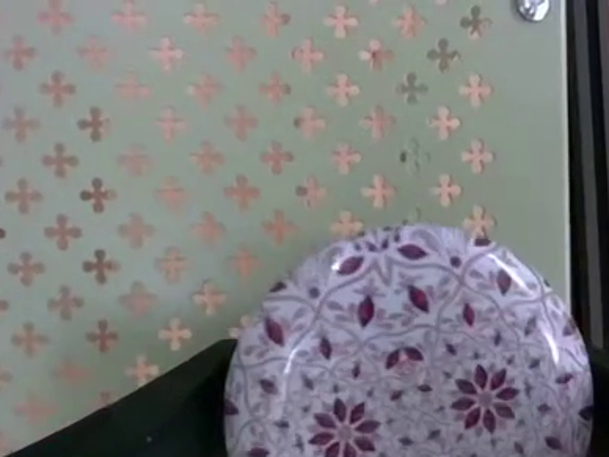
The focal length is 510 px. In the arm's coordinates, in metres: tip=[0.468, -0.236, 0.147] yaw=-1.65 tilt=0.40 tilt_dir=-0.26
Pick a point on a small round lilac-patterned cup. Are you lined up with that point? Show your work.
Small round lilac-patterned cup: at (408, 401)
Spot straight below the gripper: (410, 368)
Offset right in the image ~ -0.006 m
Offset up in the image ~ 0.000 m
Image right, in the arm's axes = (cos(yaw), sin(yaw)) = (cos(-1.65), sin(-1.65)) = (-0.079, -0.997)
Image up, in the arm's axes = (-sin(yaw), cos(yaw)) = (0.997, -0.079)
Move = offset right * image right + offset up * image up = -0.006 * (-0.079, -0.997) + 0.000 * (0.997, -0.079) = (0.000, 0.006) m
Goal = tip + move = (0.468, -0.236) + (0.000, 0.006) = (0.468, -0.230) m
Length of the move = sqrt(0.000**2 + 0.006**2) = 0.006 m
Lined up (within 0.02 m)? 0.006 < 0.02, so yes
